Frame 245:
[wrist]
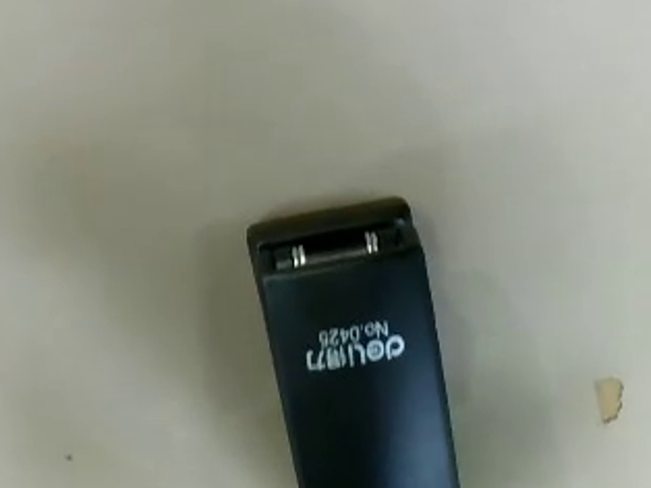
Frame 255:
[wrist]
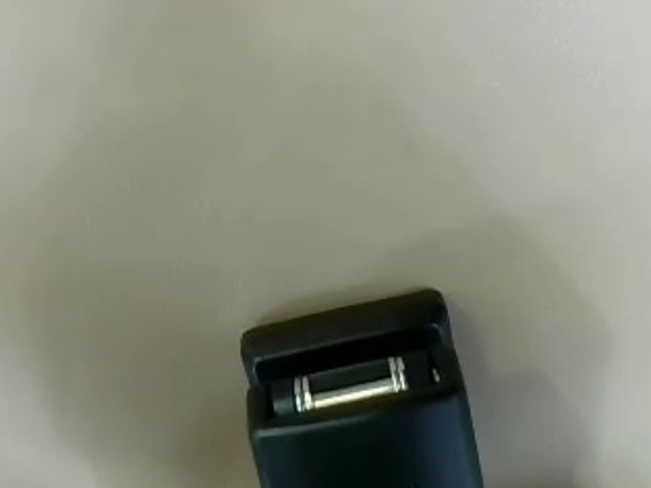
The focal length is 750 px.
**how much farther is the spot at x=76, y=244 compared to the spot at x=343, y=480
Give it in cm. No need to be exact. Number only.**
3

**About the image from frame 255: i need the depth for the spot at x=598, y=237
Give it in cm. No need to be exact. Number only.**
12

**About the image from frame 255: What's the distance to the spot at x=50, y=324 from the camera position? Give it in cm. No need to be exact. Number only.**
12

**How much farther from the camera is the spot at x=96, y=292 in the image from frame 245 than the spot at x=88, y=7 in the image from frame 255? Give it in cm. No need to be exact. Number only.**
5

